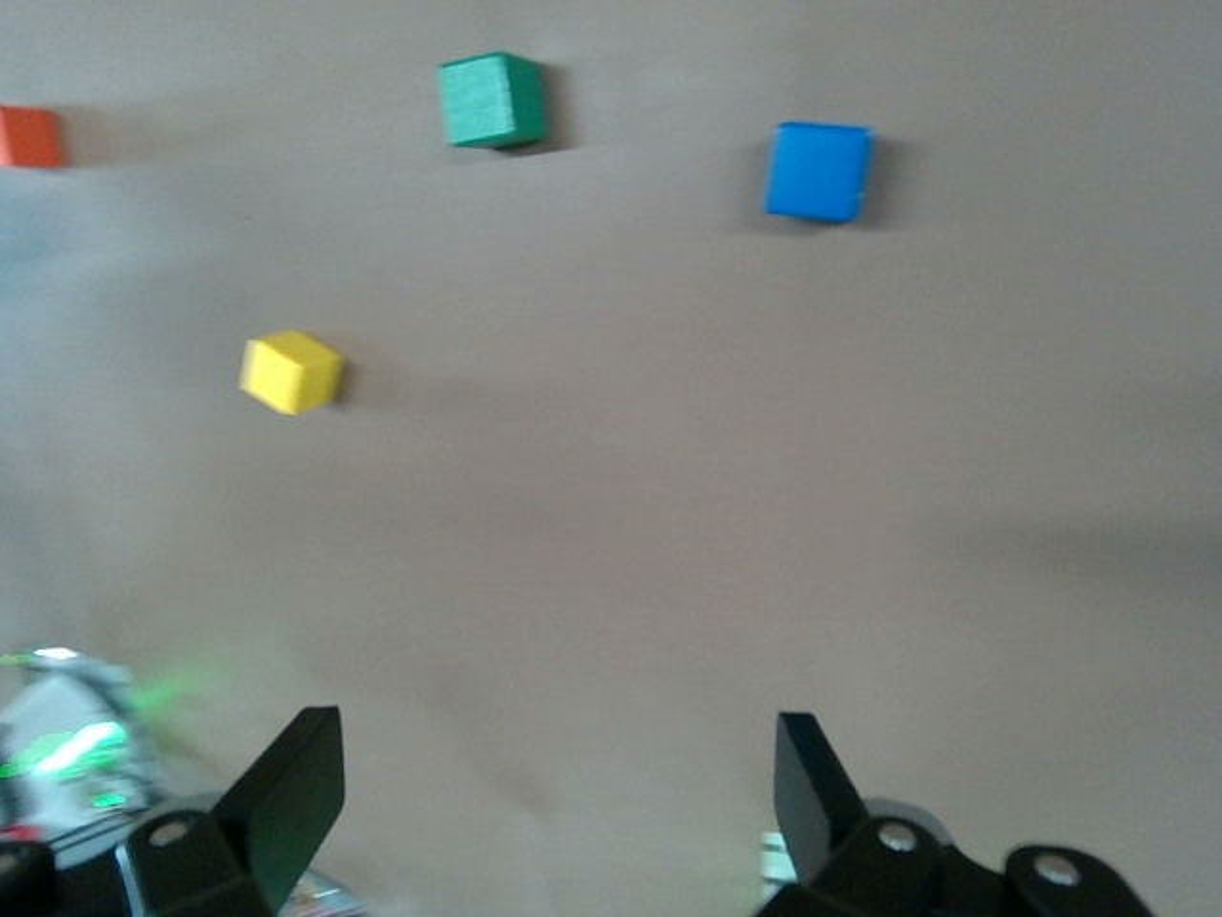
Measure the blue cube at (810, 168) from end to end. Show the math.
Physical size ≈ 5.3 cm
Edges: (771, 163), (865, 177)
Apparent size = √((865 - 771)² + (177 - 163)²) = 95 px
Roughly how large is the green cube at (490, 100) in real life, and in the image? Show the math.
Physical size ≈ 6.8 cm
Edges: (444, 106), (544, 94)
Apparent size = √((544 - 444)² + (106 - 94)²) = 101 px
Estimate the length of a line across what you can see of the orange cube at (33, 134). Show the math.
Physical size ≈ 4.9 cm
Edges: (33, 109), (33, 167)
Apparent size = 167 - 109 = 58 px
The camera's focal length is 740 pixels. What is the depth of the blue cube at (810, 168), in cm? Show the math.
Depth = focal length · physical size / apparent size = 740 · 5.3 / 95 = 41.3 cm
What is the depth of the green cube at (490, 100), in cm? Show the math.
Depth = focal length · physical size / apparent size = 740 · 6.8 / 101 = 49.8 cm
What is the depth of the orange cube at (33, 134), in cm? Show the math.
Depth = focal length · physical size / apparent size = 740 · 4.9 / 58 = 62.5 cm
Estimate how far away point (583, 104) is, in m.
0.498
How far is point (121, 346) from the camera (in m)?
0.742
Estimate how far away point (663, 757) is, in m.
0.647
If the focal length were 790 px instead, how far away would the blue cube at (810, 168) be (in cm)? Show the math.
Depth = focal length · physical size / apparent size = 790 · 5.3 / 95 = 44.1 cm
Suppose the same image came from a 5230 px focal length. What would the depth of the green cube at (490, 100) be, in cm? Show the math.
Depth = focal length · physical size / apparent size = 5230 · 6.8 / 101 = 352.1 cm
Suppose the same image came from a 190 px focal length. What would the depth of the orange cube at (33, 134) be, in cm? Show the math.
Depth = focal length · physical size / apparent size = 190 · 4.9 / 58 = 16.1 cm
